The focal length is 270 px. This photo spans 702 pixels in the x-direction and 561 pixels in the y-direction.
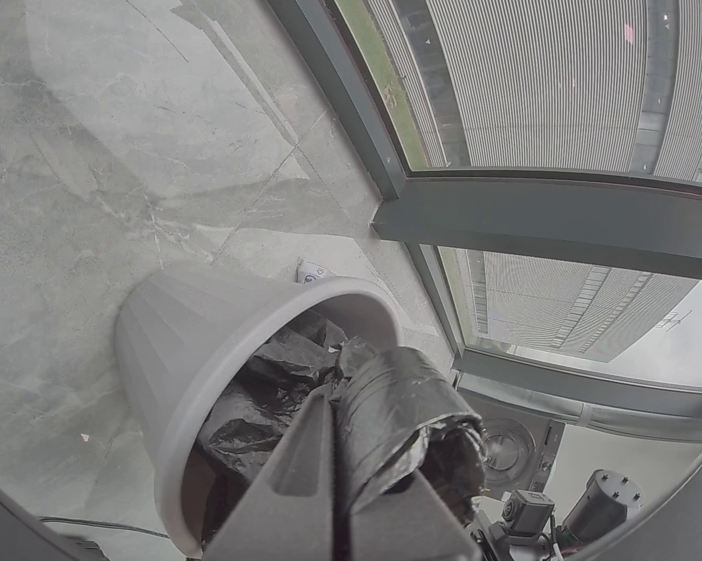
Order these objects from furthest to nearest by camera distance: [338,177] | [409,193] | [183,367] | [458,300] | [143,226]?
[458,300] > [409,193] > [338,177] > [143,226] > [183,367]

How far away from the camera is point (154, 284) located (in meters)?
0.23

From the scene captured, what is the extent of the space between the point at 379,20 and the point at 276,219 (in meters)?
0.38

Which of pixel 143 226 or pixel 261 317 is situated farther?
pixel 143 226

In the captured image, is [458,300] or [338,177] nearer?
[338,177]

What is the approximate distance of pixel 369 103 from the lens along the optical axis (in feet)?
1.51

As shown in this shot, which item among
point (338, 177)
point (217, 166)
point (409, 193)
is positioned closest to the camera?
point (217, 166)

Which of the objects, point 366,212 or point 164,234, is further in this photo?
point 366,212

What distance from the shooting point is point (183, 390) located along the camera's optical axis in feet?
0.31

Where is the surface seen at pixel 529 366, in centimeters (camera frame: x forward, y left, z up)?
(151.7, -111.8, -56.3)

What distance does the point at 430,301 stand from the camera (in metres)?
1.07

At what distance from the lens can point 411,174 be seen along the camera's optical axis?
0.63 m

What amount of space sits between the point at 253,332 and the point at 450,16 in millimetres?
499

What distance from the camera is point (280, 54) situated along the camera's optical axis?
0.33 meters

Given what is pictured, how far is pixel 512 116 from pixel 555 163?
13.6cm

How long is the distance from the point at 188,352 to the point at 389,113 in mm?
569

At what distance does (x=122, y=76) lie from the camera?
0.18 m

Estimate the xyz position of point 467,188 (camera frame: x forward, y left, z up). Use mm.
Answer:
(540, -255, 195)

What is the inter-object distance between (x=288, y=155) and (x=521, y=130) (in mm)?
433

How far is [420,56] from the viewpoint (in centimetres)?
36.8

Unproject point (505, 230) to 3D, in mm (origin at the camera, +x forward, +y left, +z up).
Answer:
(463, -289, 88)

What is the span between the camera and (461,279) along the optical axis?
3.413ft

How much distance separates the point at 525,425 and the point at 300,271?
6.054 feet
